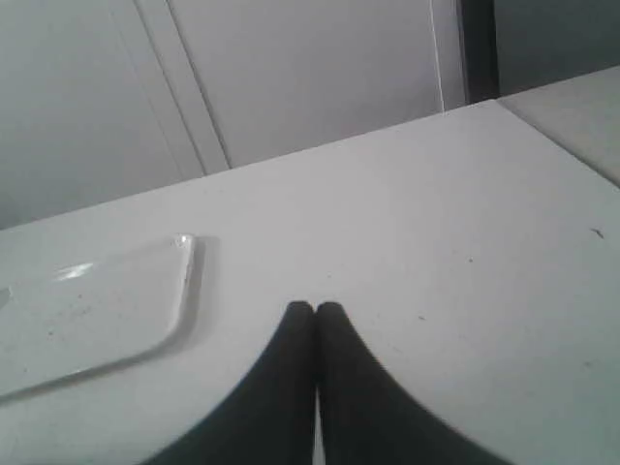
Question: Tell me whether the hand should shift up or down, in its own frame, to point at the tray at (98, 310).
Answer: down

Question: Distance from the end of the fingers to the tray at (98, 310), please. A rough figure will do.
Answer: 418 millimeters

